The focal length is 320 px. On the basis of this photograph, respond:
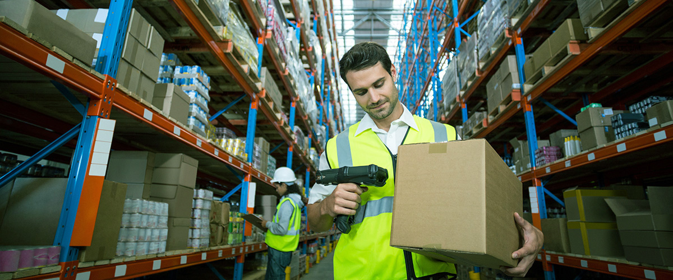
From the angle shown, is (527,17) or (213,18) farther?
(527,17)

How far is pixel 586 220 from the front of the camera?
10.4ft

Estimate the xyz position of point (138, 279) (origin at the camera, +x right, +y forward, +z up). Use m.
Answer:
(-2.52, 4.12, -1.77)

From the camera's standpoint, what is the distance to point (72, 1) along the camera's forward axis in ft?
8.77

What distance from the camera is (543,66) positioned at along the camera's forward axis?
3842 mm

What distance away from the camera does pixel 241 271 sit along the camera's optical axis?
156 inches

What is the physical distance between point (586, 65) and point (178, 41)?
463 cm

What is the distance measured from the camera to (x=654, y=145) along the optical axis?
8.21ft

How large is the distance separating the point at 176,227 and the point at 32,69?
5.31 feet

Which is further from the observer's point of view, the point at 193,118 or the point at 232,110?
the point at 232,110

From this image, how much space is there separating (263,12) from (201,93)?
6.17ft

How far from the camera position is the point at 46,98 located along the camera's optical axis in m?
2.23

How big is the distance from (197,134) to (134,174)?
605 mm

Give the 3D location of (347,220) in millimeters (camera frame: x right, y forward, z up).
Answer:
(44, 1315, -326)

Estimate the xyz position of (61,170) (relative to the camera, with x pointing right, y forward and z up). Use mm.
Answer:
(-2520, 2982, -281)

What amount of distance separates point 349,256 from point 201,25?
275 centimetres

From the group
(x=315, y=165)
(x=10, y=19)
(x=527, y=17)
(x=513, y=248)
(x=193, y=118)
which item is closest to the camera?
(x=513, y=248)

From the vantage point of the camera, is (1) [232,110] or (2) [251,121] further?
(1) [232,110]

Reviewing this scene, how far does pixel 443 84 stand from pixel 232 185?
19.0ft

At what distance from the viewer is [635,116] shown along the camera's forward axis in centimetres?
286

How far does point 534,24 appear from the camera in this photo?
178 inches

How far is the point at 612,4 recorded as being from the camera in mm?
2852

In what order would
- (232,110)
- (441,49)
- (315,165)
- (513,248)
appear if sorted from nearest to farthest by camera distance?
1. (513,248)
2. (232,110)
3. (441,49)
4. (315,165)
